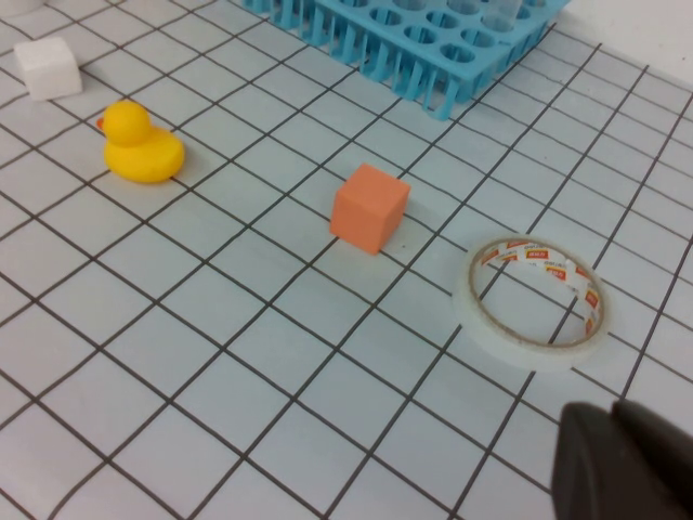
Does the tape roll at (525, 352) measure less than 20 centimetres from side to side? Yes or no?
yes
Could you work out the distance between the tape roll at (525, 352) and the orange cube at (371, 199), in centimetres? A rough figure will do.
approximately 13 centimetres
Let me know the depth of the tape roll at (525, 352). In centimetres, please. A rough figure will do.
approximately 38 centimetres
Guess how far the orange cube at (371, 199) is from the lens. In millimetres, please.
approximately 401 millimetres
